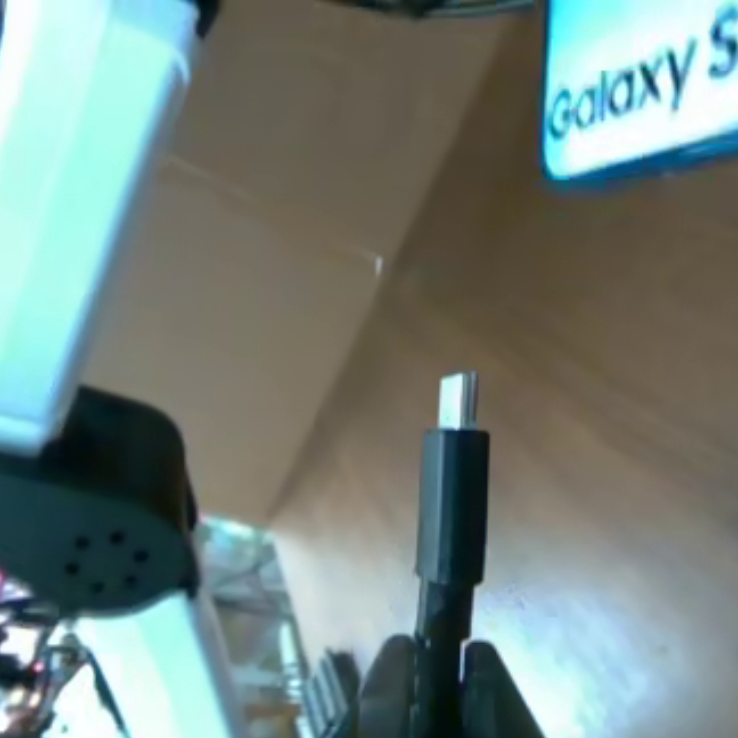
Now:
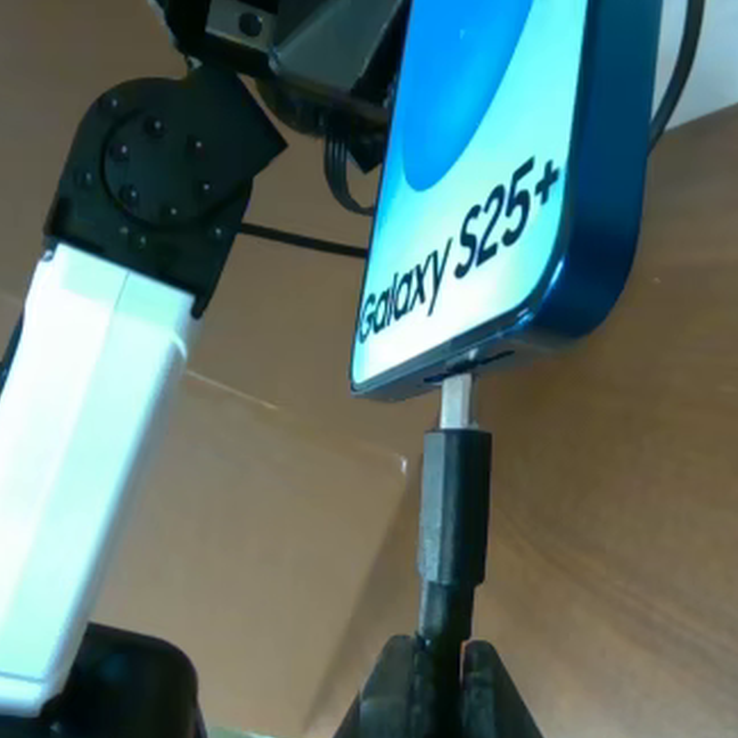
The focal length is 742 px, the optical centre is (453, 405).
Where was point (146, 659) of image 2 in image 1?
[136, 420]
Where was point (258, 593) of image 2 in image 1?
[226, 386]
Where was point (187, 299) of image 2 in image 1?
[191, 14]
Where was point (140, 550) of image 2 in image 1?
[104, 335]
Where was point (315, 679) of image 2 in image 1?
[282, 471]
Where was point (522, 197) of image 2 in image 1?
moved
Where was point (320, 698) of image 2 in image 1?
[284, 490]
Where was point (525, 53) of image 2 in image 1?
out of view
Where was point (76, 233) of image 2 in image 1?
moved
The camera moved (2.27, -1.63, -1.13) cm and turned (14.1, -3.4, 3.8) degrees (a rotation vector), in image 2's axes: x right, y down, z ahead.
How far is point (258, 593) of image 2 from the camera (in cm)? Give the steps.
In image 1: (226, 386)
Lens distortion: small
With the camera's turn undone = (226, 386) rotated by (-14.1, 3.4, -3.8) degrees = (274, 584)
Parallax in x = 274 − 258 = 16 px
Pixels from centre = 274 − 453 = -179 px
Depth = (focal length × move right − pixels from centre × move ahead) / parallax = (742 × 2.27 − (-179) × (-1.13)) / 16 = (1684.34 − 202.27) / 16 = 1482.07 / 16 = 92.6 cm
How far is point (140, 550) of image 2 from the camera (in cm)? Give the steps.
In image 1: (104, 335)
Lens distortion: small
With the camera's turn undone = (104, 335) rotated by (-14.1, 3.4, -3.8) degrees = (155, 540)
Parallax in x = 155 − 140 = 15 px
Pixels from centre = 155 − 453 = -298 px
Depth = (focal length × move right − pixels from centre × move ahead) / parallax = (742 × 2.27 − (-298) × (-1.13)) / 15 = (1684.34 − 336.74) / 15 = 1347.6 / 15 = 89.8 cm
